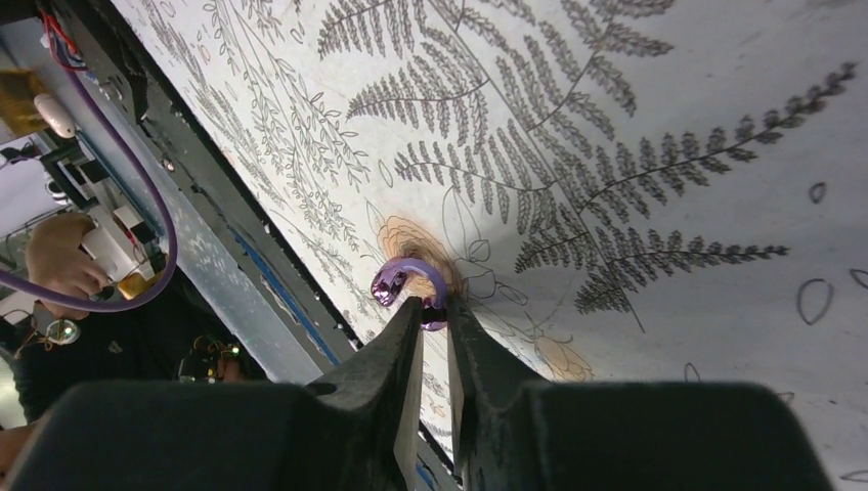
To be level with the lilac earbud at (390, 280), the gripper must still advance 11 millimetres.
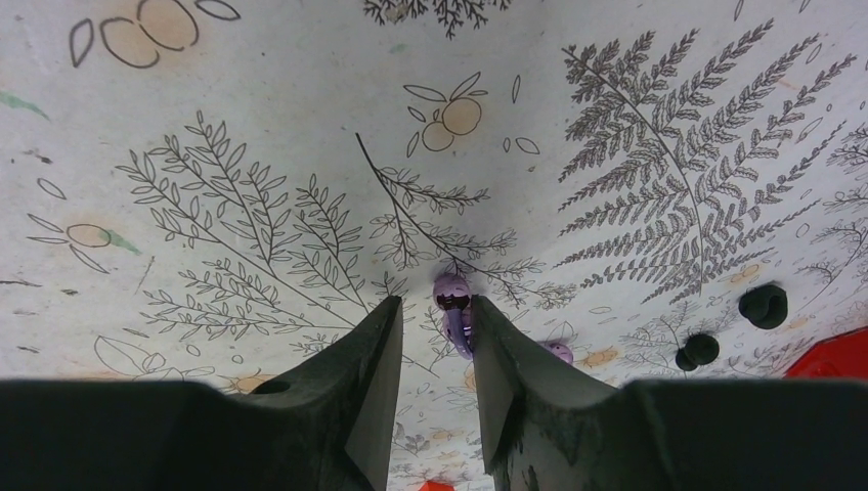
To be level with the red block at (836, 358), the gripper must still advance 60 millimetres.
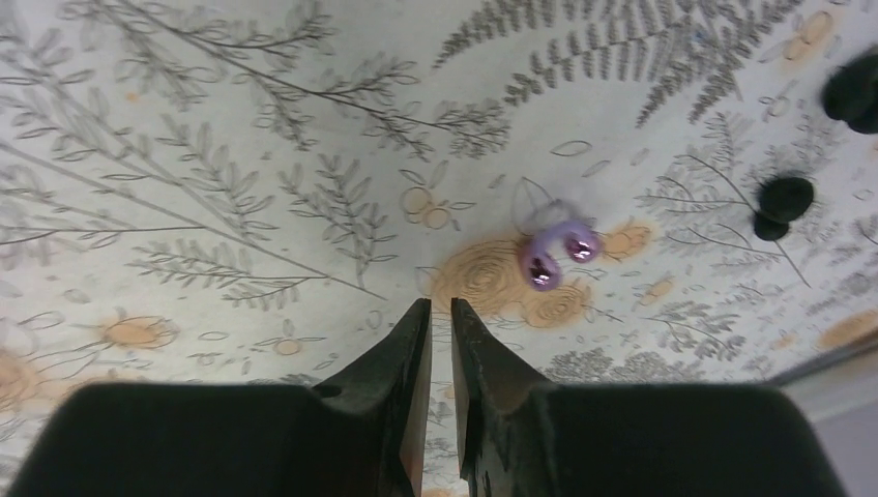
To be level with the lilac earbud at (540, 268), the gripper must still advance 18 millimetres.
